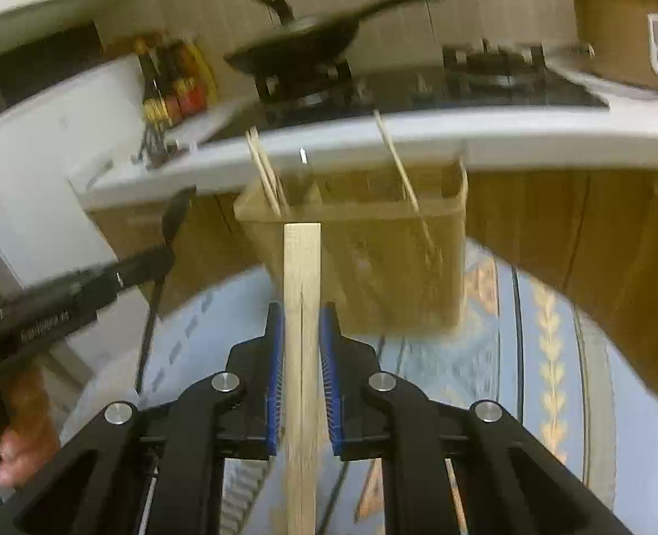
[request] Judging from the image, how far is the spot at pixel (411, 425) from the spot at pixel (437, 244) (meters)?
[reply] 0.185 meters
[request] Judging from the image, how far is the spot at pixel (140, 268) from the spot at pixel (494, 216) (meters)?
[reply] 0.460 meters
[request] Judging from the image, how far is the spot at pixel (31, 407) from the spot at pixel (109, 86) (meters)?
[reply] 0.892 meters
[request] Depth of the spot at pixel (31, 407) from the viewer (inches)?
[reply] 4.9 inches
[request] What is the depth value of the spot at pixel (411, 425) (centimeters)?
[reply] 7.0 centimeters
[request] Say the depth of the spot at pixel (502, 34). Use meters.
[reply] 0.695 meters
